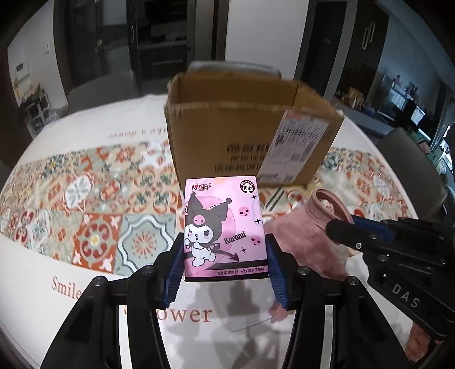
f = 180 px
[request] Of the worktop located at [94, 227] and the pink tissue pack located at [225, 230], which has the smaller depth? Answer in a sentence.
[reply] When the worktop located at [94, 227] and the pink tissue pack located at [225, 230] are compared by distance to the camera, the closer is the pink tissue pack.
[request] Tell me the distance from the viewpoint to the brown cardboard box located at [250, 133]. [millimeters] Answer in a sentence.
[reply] The brown cardboard box located at [250, 133] appears at a camera distance of 195 mm.
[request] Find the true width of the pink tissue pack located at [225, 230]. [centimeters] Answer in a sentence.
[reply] The span of the pink tissue pack located at [225, 230] from edge to edge is 4.8 cm.
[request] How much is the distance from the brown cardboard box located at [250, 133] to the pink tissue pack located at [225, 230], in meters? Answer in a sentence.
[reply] The actual distance between the brown cardboard box located at [250, 133] and the pink tissue pack located at [225, 230] is close to 0.134 m.
